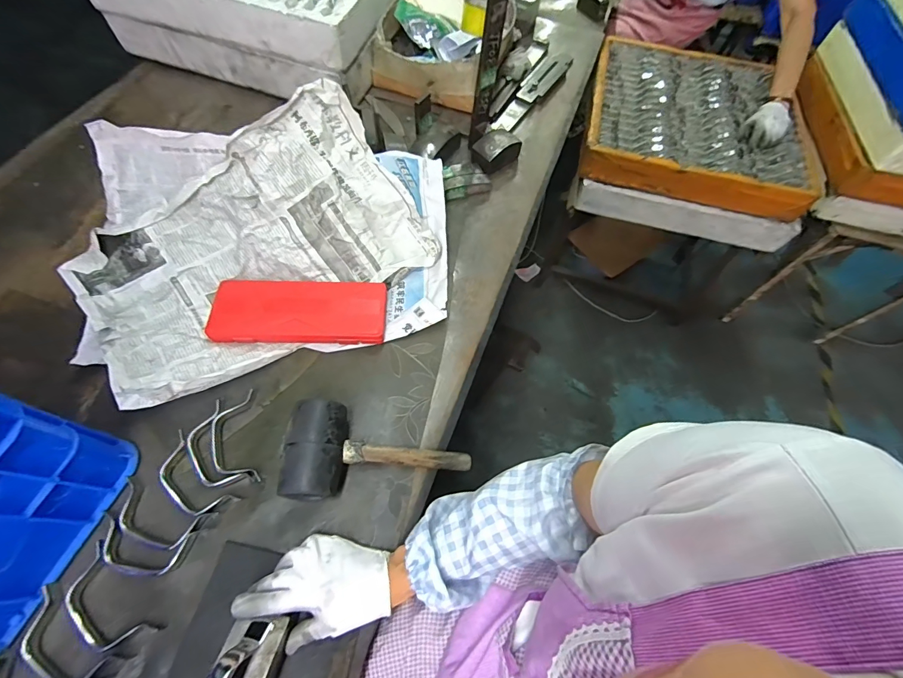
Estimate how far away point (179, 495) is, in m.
0.486
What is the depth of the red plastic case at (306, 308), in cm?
60.4
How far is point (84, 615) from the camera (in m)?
0.429
